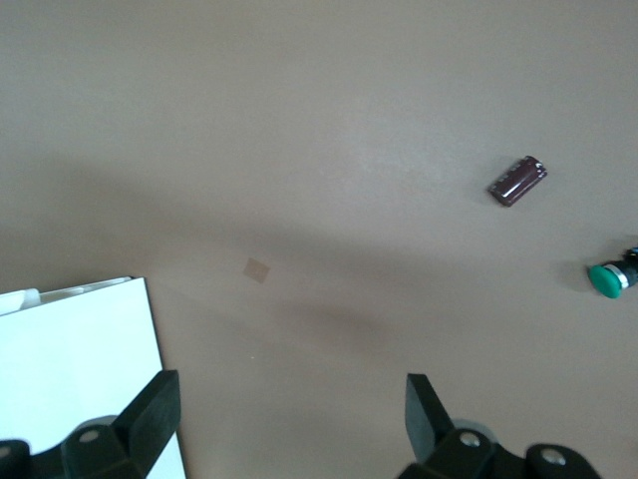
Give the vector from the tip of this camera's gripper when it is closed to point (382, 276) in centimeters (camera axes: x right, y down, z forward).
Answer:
(8.3, -1.7, 29.9)

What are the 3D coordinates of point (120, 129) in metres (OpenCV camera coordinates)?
(-0.263, -0.146, 0.499)

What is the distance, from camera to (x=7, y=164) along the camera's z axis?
534 mm

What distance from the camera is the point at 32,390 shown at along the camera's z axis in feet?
1.106

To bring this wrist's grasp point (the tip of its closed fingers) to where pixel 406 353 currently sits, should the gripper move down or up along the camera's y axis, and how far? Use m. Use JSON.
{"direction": "down", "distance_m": 0.077}

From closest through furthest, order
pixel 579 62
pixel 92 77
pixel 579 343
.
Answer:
pixel 579 62 < pixel 579 343 < pixel 92 77

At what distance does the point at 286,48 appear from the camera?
17.80 inches

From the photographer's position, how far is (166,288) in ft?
1.684

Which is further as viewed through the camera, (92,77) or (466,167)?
(92,77)

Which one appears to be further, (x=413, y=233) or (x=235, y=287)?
(x=235, y=287)

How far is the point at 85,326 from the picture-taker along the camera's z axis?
40.4cm

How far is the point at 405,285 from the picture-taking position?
0.459m

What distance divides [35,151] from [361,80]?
0.450 m

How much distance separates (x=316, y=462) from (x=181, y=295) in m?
0.283

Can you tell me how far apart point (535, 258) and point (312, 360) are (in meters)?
0.291

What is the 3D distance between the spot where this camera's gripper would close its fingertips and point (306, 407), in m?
0.370

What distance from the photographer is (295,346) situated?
0.492 meters

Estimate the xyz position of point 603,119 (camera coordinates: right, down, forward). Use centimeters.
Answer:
(29.9, -12.9, 40.5)

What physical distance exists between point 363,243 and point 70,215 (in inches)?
15.86

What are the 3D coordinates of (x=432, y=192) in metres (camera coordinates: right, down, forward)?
(0.127, -0.056, 0.442)

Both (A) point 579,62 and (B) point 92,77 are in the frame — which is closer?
(A) point 579,62

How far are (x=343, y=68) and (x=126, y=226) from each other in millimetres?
345

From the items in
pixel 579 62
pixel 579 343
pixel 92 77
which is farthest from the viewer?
pixel 92 77

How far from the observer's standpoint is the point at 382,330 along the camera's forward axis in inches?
18.51

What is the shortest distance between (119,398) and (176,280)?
0.498 ft

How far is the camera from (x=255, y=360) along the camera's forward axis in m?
0.503

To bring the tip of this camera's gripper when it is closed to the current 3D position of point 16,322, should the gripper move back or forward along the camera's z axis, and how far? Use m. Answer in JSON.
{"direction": "forward", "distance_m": 0.167}
